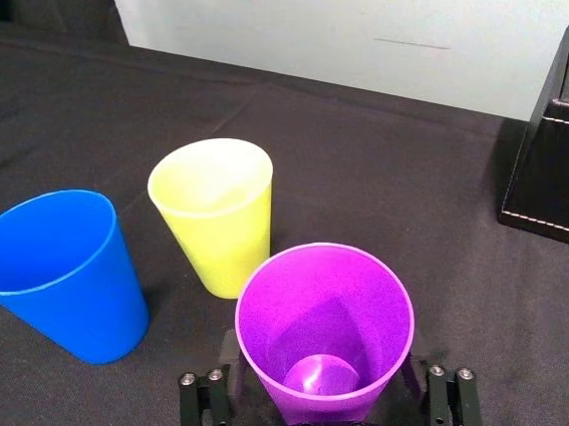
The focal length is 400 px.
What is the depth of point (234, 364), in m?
0.153
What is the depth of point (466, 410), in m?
0.138
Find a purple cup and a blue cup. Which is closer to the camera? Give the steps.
Purple cup: pixel (325, 313), depth ~ 18.2 cm
Blue cup: pixel (50, 260), depth ~ 21.0 cm
Comparison: 18.2 < 21.0
Closer to the camera: purple cup
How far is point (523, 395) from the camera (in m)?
0.195
